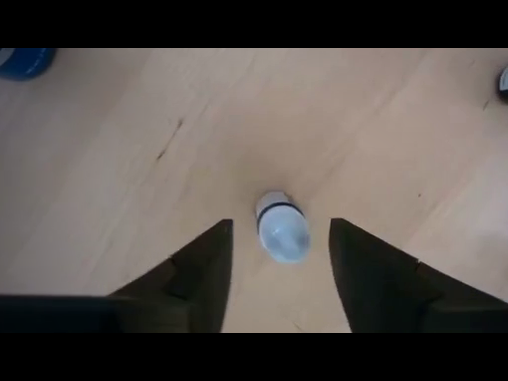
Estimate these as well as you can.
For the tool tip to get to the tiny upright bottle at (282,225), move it 2 mm right, 4 mm up and 2 mm back.
